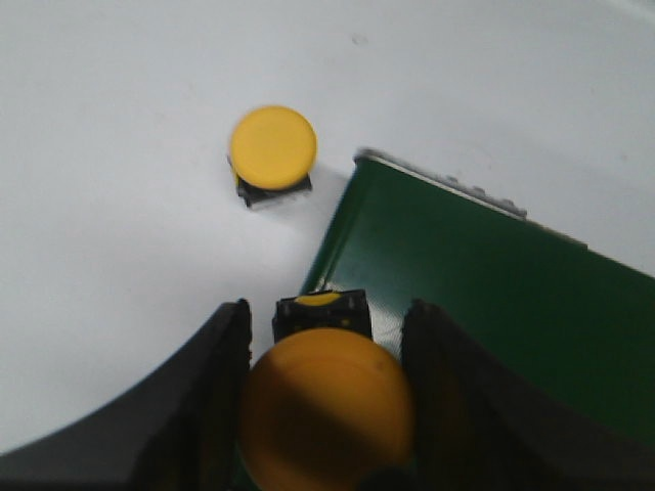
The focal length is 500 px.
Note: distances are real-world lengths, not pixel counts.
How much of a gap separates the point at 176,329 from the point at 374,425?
0.634 ft

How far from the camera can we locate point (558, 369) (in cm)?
22.0

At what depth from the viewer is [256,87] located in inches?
11.80

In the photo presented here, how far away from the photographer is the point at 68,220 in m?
0.28

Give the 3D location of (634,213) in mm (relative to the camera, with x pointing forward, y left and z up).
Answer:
(310, -187, 6)

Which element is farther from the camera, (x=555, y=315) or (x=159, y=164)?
(x=159, y=164)

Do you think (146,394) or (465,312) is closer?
(146,394)

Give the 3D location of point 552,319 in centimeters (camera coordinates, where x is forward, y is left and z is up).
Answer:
(22.3, -9.9, -4.3)

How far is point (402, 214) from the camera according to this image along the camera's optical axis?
224mm

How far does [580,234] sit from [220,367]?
270mm

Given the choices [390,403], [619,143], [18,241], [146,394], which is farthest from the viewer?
[619,143]

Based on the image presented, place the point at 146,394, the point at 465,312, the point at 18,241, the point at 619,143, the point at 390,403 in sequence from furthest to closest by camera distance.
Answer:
the point at 619,143
the point at 18,241
the point at 465,312
the point at 390,403
the point at 146,394

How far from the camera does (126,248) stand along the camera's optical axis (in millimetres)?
277

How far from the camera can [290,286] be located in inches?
11.12

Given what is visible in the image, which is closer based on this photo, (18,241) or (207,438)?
(207,438)

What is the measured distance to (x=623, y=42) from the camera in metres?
0.33

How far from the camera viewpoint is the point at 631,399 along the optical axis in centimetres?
22.1

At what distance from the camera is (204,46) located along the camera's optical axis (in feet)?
0.99

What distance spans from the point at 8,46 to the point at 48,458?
0.30 meters

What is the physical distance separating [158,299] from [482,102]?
0.22 m

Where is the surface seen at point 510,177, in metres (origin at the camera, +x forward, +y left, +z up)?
(0.305, -0.110, 0.028)

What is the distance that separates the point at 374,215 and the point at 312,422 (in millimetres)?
129

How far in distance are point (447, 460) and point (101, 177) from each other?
250 millimetres
